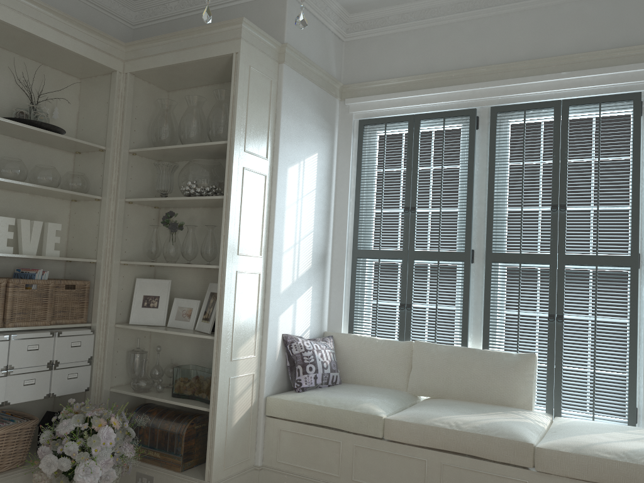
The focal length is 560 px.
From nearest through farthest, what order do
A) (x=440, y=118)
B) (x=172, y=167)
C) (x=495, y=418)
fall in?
1. (x=495, y=418)
2. (x=172, y=167)
3. (x=440, y=118)

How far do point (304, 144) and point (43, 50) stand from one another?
1693 mm

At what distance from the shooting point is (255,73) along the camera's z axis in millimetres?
3349

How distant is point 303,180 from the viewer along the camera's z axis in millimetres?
3789

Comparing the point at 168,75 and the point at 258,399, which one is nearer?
the point at 258,399

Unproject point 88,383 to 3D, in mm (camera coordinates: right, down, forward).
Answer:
(-1446, 884, 3462)

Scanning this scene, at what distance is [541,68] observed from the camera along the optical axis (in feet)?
11.7

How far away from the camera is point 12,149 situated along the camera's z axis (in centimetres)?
343

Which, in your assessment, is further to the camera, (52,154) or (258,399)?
(52,154)

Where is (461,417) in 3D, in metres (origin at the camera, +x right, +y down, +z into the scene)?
(0.76, 0.95, 3.01)

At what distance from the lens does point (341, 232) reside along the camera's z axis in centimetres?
415

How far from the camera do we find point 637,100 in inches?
128

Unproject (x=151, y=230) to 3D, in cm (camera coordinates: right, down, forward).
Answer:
(-119, -8, 388)

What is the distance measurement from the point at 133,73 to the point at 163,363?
6.39 ft

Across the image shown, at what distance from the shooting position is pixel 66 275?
12.3 ft

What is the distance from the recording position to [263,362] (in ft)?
11.3

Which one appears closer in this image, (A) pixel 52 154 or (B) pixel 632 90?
(B) pixel 632 90

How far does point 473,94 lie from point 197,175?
6.24 feet

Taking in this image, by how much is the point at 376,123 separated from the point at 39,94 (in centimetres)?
226

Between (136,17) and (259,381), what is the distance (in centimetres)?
286

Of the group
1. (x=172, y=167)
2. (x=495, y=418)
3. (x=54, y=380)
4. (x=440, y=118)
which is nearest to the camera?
(x=495, y=418)

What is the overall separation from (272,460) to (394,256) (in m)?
1.55

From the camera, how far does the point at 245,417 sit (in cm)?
332
